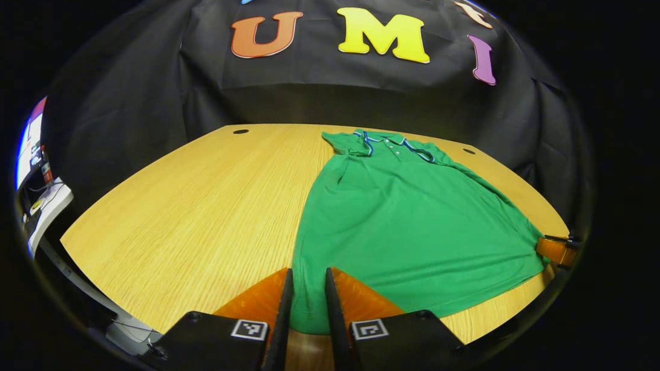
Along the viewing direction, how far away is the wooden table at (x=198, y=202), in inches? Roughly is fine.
9 inches.

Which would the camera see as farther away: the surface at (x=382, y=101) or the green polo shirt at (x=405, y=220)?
The surface at (x=382, y=101).

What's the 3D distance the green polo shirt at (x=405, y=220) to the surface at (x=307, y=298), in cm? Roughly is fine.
15 centimeters.

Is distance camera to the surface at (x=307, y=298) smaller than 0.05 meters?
No.

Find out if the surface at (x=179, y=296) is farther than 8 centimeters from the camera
Yes.

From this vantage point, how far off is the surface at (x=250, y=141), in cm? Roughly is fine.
47 centimeters.

